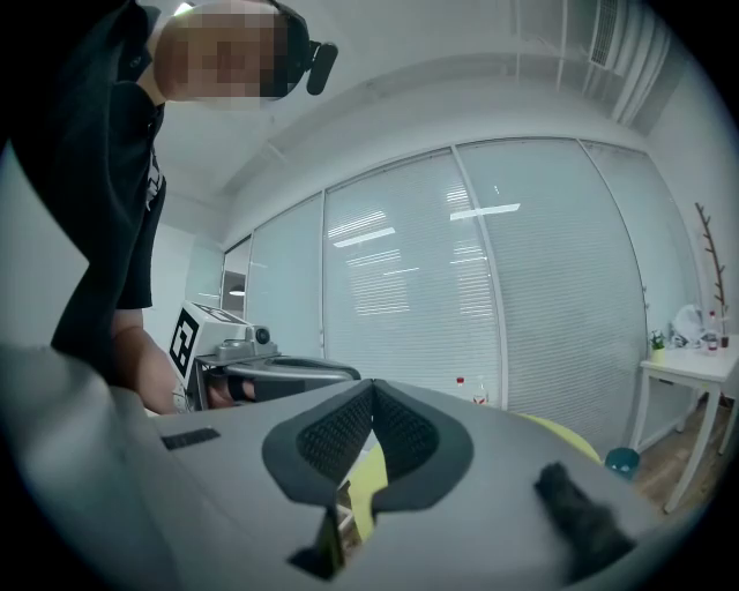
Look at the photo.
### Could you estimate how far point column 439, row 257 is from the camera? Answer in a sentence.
Point column 439, row 257 appears at a camera distance of 37.0 in.

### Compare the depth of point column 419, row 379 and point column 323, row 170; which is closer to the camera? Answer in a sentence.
Between point column 419, row 379 and point column 323, row 170, the one that comes first in depth is point column 419, row 379.

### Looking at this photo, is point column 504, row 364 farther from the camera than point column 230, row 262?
no

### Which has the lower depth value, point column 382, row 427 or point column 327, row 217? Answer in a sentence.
Of point column 382, row 427 and point column 327, row 217, the lower depth value goes to point column 382, row 427.

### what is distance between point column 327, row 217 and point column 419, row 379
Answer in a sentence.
The direct distance between point column 327, row 217 and point column 419, row 379 works out to 52.7 in.

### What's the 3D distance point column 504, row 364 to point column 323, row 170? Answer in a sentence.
The Euclidean distance from point column 504, row 364 to point column 323, row 170 measures 80.1 in.

